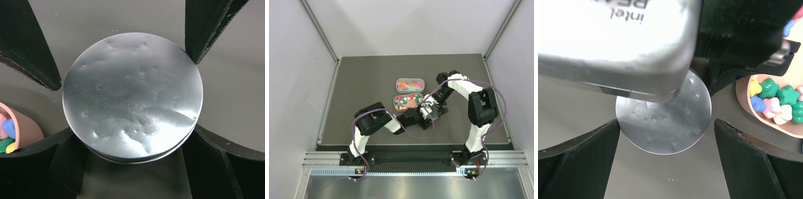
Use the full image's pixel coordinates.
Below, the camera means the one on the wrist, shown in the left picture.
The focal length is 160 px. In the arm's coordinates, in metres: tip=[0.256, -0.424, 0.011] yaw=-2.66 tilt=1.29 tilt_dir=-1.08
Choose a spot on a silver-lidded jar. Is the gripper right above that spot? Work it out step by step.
Silver-lidded jar: pixel (132, 95)
Where the gripper would land: (135, 120)
Gap right in the image ≈ 0.001 m
Gap up in the image ≈ -0.004 m
Image right, in the arm's axes = (cos(yaw), sin(yaw)) = (cos(-2.66), sin(-2.66)) = (-0.886, -0.463)
Image up, in the arm's axes = (-sin(yaw), cos(yaw)) = (0.463, -0.886)
Move = gap right × image right + gap up × image up = 0.001 × (-0.886, -0.463) + (-0.004) × (0.463, -0.886) = (-0.003, 0.003) m
Goal = tip + move = (0.256, -0.424) + (-0.003, 0.003) = (0.253, -0.421) m
Distance to move = √((-0.003)² + 0.003²) = 0.004 m
Lined up (within 0.02 m)? 0.004 < 0.02, so yes
